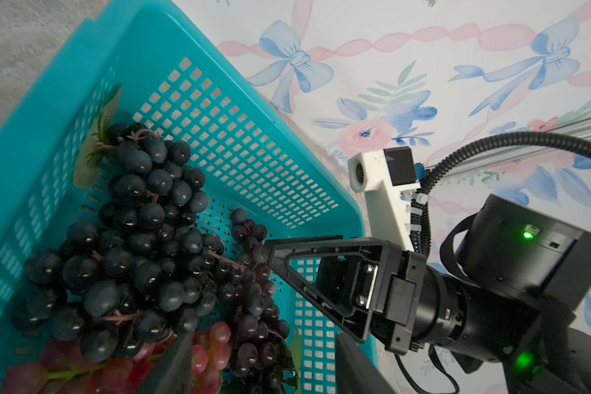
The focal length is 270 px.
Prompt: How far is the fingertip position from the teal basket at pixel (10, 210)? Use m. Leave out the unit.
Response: 0.100

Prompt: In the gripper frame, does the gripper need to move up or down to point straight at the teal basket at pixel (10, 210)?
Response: up

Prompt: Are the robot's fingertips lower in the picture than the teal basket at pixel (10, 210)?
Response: yes

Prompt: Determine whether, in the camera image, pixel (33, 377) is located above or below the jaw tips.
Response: below

